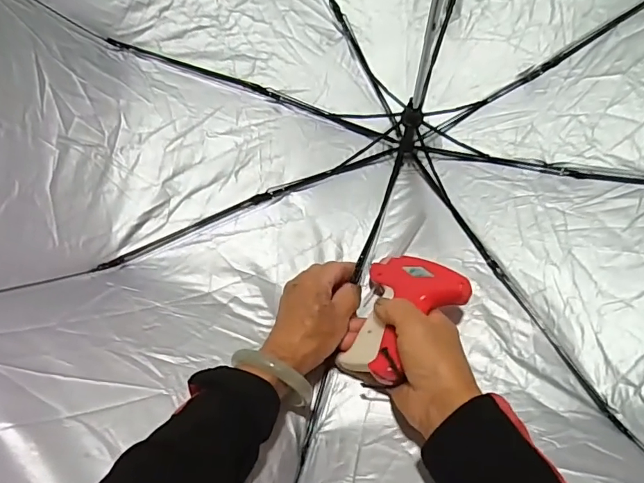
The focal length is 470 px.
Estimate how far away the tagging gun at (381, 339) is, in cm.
41.4
